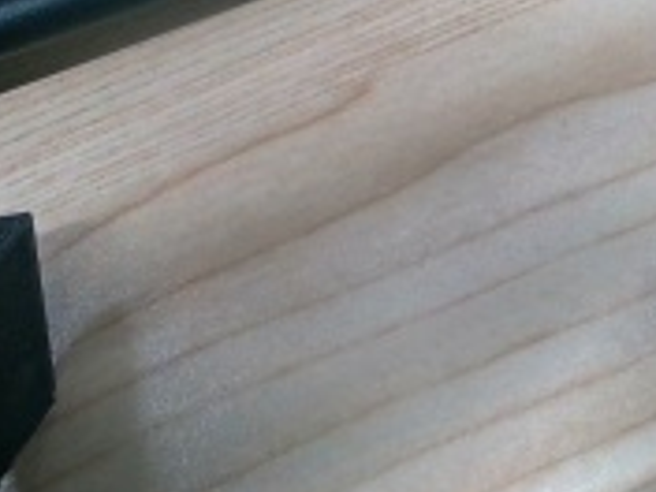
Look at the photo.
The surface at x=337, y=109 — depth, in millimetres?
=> 190mm.
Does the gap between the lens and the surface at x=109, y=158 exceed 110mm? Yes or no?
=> Yes.
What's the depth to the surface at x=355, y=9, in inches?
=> 7.9in.
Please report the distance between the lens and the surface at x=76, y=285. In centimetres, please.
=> 17.6cm.
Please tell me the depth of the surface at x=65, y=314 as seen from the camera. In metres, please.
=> 0.174m.
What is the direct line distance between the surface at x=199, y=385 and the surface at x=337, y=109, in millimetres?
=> 71mm.
